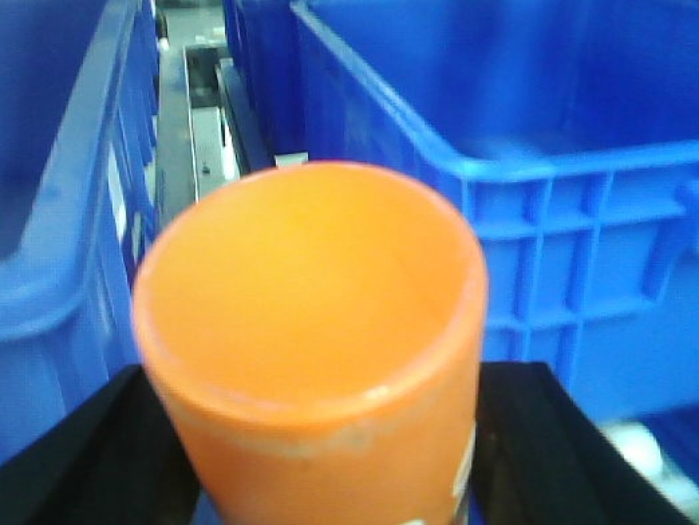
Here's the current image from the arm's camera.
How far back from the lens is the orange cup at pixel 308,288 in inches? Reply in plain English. It's 3.2 in away.
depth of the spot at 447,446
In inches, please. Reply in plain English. The camera is 3.4 in from the spot at 447,446.
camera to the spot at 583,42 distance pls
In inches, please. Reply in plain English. Roughly 26.3 in from the viewpoint.
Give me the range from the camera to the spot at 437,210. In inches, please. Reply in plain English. Estimated at 3.6 in.
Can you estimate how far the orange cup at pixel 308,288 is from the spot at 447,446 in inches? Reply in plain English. 1.0 in or so.
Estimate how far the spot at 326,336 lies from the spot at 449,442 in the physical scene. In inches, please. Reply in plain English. Close to 0.9 in.
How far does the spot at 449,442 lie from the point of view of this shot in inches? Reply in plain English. The camera is 3.4 in from the spot at 449,442.
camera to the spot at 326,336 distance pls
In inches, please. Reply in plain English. 3.1 in.
